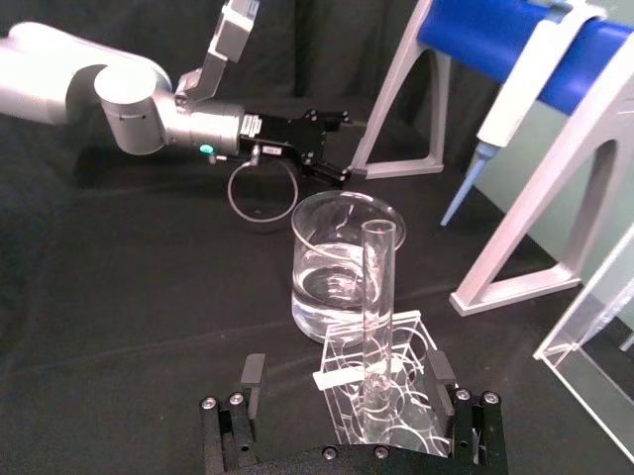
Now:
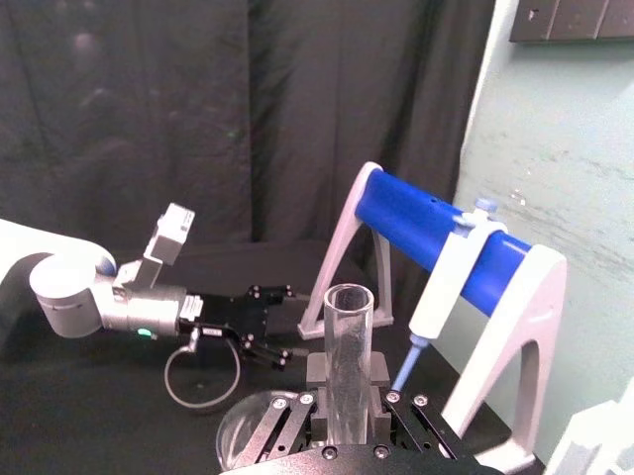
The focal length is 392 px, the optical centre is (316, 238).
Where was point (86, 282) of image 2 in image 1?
[149, 92]
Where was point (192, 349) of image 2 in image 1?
[255, 164]
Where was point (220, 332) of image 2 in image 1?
[279, 151]
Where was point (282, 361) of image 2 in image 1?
[342, 178]
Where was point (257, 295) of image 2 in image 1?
[314, 118]
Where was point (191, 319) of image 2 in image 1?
[251, 135]
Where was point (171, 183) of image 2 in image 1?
[211, 25]
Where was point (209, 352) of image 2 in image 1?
[264, 186]
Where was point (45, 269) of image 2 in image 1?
[107, 78]
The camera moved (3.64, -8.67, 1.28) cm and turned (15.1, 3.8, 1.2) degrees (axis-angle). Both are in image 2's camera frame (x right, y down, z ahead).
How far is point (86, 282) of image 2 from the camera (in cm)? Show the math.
Match in image 1: (149, 92)
Lens distortion: small
Corrected for the turn = (149, 92) rotated by (-15.1, -3.8, -1.2) degrees = (126, 202)
Disparity in y = 202 - 282 = -80 px
Pixels from centre = 202 - 238 = -36 px
Depth = (focal length * move down - pixels from centre * move ahead) / disparity = (392 * (-8.67) - (-36) * 1.28) / (-80) = (-3398.64 - (-46.08)) / (-80) = -3352.56 / (-80) = 41.9 cm
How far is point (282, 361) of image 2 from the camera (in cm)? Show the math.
Match in image 1: (342, 178)
Lens distortion: small
Corrected for the turn = (342, 178) rotated by (-15.1, -3.8, -1.2) degrees = (316, 282)
Disparity in y = 282 - 361 = -79 px
Pixels from centre = 282 - 238 = 44 px
Depth = (focal length * move down - pixels from centre * move ahead) / disparity = (392 * (-8.67) - 44 * 1.28) / (-79) = (-3398.64 - 56.32) / (-79) = -3454.96 / (-79) = 43.7 cm
